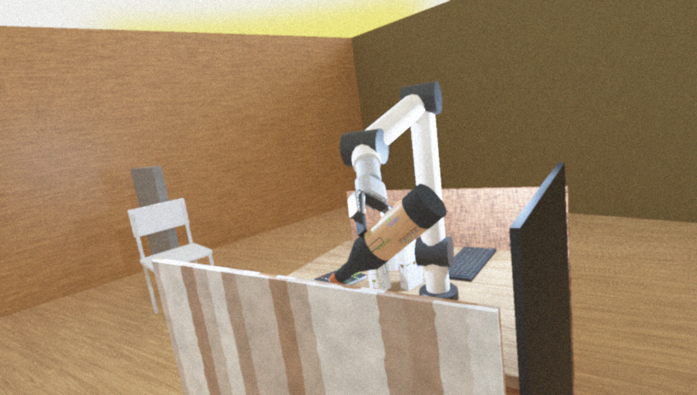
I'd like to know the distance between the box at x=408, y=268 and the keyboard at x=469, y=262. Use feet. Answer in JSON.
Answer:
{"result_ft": 0.9}
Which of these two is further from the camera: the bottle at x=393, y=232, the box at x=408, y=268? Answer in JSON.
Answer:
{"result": "box"}
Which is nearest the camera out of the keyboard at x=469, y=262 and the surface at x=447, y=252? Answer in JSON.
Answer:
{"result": "surface at x=447, y=252"}
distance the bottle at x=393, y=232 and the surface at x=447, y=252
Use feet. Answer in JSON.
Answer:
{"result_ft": 1.6}
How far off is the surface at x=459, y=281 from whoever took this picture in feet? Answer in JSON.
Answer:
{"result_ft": 4.5}
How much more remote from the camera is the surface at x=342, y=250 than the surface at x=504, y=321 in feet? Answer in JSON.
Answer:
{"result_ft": 2.6}
